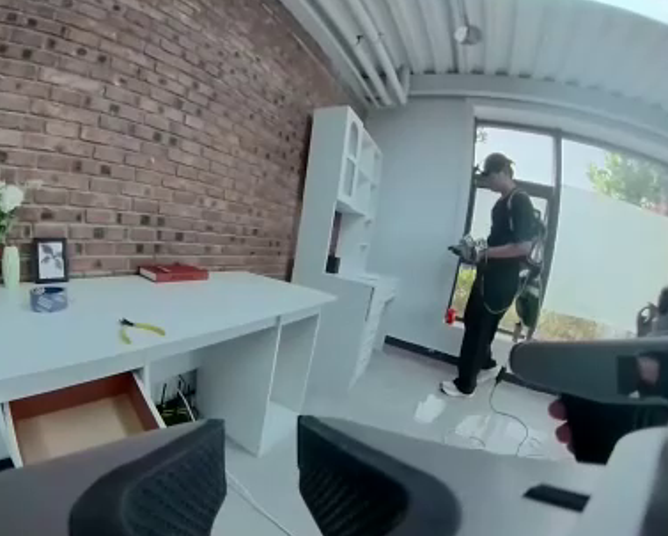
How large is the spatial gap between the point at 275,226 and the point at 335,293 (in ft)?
1.921

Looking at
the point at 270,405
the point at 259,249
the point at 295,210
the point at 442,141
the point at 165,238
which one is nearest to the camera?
the point at 165,238

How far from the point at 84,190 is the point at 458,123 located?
3093 millimetres

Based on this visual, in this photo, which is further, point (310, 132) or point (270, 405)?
point (310, 132)

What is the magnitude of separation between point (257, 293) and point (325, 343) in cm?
90.8

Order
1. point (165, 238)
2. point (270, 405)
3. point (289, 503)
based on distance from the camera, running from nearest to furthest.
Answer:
point (289, 503) → point (165, 238) → point (270, 405)

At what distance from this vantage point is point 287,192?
1.758 metres

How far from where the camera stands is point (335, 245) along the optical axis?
2523mm

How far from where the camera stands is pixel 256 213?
1.498 m

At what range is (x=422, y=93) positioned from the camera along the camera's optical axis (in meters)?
2.586

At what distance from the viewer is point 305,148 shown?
1858 mm

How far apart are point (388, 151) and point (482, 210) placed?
1.173m

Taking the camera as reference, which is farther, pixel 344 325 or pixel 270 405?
pixel 344 325

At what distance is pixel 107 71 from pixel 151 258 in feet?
2.426

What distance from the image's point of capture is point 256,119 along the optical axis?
4.430ft

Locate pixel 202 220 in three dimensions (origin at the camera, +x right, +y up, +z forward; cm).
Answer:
(-60.5, 23.5, 115.1)

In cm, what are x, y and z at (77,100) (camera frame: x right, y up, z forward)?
(-77.9, 59.1, 54.5)

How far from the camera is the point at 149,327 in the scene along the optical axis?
17.71 inches

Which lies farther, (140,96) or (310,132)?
(310,132)

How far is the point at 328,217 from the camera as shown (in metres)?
1.777

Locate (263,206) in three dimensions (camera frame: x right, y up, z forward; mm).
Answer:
(-410, 372, 1545)

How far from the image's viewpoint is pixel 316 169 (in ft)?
5.892

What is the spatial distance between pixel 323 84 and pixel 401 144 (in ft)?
3.655
